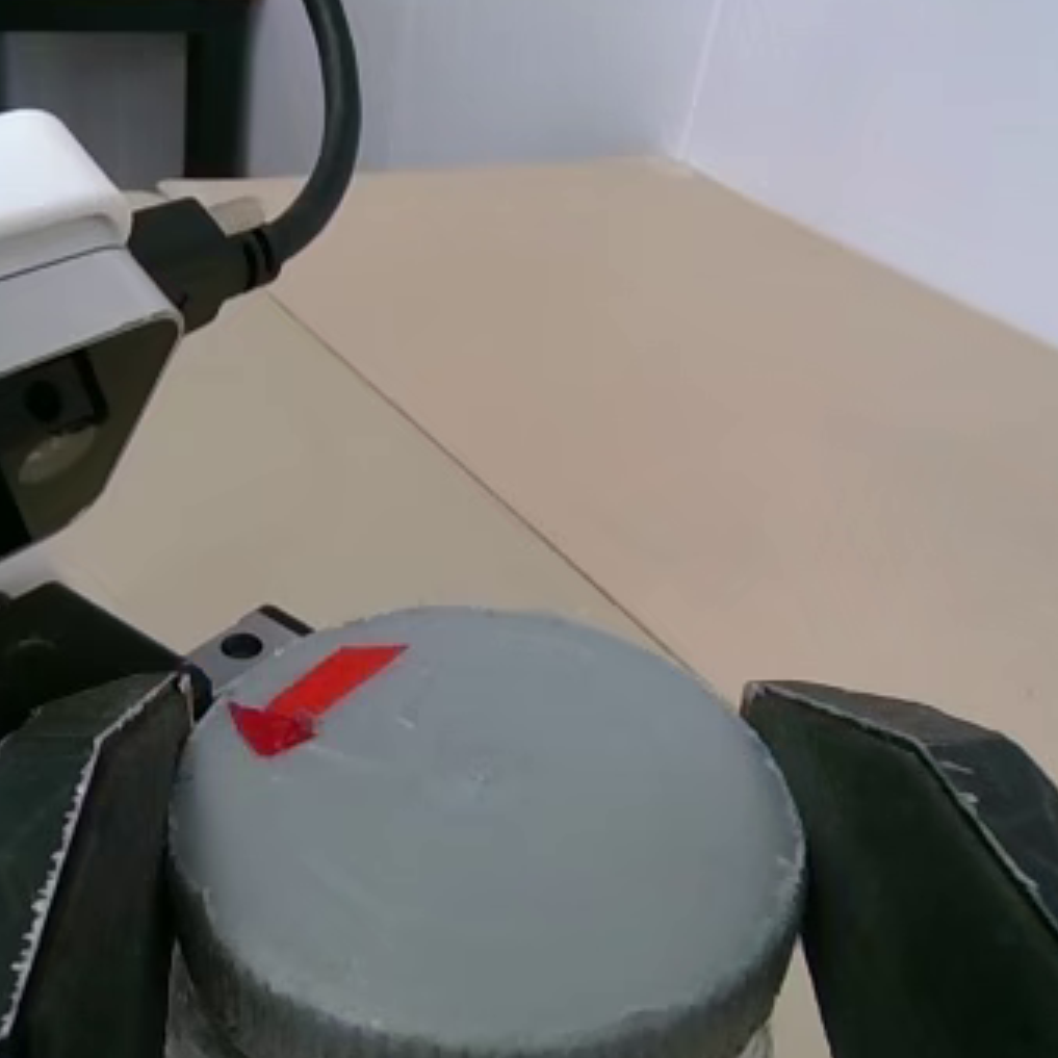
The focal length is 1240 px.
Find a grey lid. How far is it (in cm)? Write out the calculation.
Location: (475, 856)
Edges: (173, 875), (800, 875)
Span in the image = 800 - 173 = 627 px
Actual span ≈ 4.4 cm
Distance = focal length × actual span / span in the image = 1240 × 4.4 / 627 = 8.7 cm
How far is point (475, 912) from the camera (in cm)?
8.4
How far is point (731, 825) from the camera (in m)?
0.089
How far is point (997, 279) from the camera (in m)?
0.680
